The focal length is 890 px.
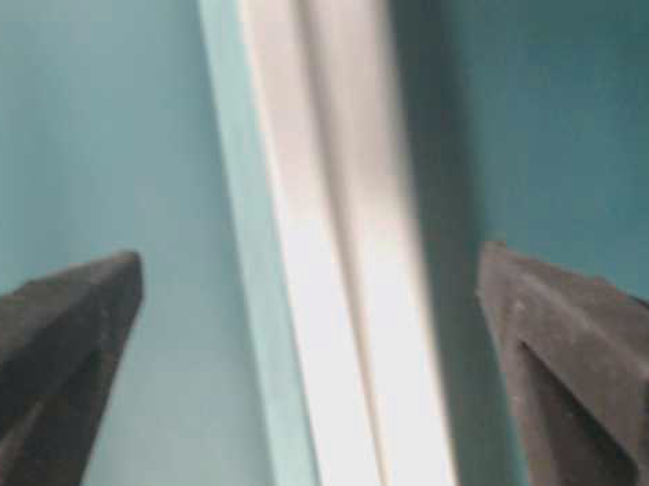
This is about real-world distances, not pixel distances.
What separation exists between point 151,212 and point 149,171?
1.2 centimetres

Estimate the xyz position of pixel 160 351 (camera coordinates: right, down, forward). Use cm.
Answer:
(-4.9, 3.3, 26.6)

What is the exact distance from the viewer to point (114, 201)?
10.20 inches

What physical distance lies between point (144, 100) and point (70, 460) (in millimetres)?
143

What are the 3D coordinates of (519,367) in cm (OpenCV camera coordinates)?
(3.1, 2.0, 14.4)

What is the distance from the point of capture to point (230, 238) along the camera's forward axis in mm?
260

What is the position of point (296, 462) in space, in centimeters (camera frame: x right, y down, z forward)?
(-0.8, 6.6, 26.7)

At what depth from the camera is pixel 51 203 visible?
0.26m

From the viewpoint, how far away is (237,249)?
260 mm

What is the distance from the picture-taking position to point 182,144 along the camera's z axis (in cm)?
25.5

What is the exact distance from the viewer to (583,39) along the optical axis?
0.24m

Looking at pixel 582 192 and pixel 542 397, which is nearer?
pixel 542 397

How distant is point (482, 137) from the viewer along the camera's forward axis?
24.9cm

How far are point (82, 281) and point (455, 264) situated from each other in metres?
0.14

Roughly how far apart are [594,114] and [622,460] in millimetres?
143

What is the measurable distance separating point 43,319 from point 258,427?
0.16 meters

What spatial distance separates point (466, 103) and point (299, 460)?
115 mm

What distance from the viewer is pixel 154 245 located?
260mm

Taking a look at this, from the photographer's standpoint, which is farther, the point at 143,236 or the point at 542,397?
the point at 143,236

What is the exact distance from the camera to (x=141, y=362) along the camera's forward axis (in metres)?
0.27
